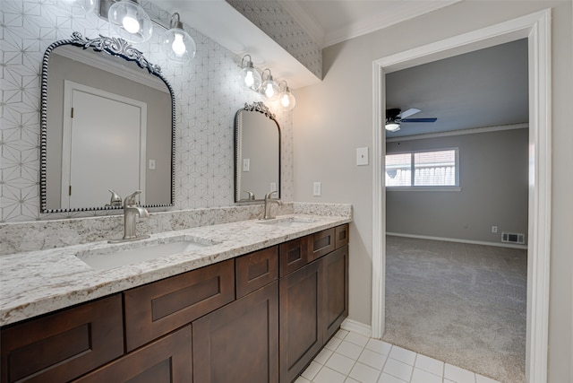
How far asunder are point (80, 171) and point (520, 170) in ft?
20.4

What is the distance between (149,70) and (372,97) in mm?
1488

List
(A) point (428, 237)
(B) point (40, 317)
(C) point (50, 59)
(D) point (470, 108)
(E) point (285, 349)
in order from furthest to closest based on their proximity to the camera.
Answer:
(A) point (428, 237) > (D) point (470, 108) > (E) point (285, 349) > (C) point (50, 59) > (B) point (40, 317)

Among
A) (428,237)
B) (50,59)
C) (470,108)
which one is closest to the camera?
(50,59)

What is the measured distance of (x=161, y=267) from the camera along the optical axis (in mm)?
709

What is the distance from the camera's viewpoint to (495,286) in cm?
276

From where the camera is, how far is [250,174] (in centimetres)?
182

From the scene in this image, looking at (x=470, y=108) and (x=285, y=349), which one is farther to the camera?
(x=470, y=108)

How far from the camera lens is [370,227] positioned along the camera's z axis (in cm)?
186

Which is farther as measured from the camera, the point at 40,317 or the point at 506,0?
the point at 506,0

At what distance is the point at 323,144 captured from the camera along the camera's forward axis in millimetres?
2088

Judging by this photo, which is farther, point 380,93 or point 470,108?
point 470,108

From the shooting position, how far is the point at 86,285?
578mm

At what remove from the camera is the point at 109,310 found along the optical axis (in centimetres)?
61

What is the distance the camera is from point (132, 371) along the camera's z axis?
65cm

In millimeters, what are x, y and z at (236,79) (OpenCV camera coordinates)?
(-353, -796, 1714)

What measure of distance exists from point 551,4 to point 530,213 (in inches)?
45.2

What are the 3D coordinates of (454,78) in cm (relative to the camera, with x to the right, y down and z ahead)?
(185, -124, 266)

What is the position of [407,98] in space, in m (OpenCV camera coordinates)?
(1.62, -1.24, 3.22)

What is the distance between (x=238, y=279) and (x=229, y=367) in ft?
1.08

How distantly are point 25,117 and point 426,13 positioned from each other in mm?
2272

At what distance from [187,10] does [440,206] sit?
5630 mm

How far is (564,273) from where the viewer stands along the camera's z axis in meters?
1.29
